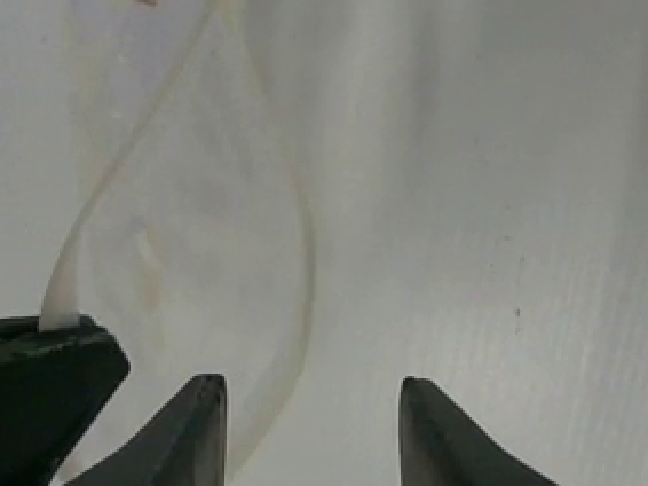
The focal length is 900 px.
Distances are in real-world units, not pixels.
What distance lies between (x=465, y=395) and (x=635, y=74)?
0.353 feet

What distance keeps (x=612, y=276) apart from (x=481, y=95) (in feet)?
0.205

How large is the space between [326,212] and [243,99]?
0.045m

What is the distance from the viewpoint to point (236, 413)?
324 millimetres

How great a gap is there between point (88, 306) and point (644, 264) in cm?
20.6

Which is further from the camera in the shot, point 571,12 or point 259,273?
point 259,273

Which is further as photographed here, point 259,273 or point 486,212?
point 259,273

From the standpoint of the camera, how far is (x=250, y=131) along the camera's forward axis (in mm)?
294

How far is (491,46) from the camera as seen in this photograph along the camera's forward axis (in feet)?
0.824

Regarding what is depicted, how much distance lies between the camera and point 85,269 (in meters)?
0.342

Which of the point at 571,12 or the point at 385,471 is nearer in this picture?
the point at 571,12

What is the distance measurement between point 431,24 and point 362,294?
0.283ft

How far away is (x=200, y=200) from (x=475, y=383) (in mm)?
111

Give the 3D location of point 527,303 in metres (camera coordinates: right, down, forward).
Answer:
(0.060, 0.018, 0.263)

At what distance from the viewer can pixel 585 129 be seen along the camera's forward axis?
24.4cm

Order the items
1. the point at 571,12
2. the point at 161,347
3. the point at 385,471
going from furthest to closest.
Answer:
the point at 161,347
the point at 385,471
the point at 571,12

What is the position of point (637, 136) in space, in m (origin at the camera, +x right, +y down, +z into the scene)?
(0.083, -0.028, 0.238)

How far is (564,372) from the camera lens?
0.860 feet

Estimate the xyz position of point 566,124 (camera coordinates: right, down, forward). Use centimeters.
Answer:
(6.6, -3.2, 24.6)

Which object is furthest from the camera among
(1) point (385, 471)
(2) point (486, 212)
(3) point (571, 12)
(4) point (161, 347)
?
(4) point (161, 347)

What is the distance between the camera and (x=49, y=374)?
17.1cm

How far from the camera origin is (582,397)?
262 millimetres

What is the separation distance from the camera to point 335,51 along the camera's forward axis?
0.897 feet
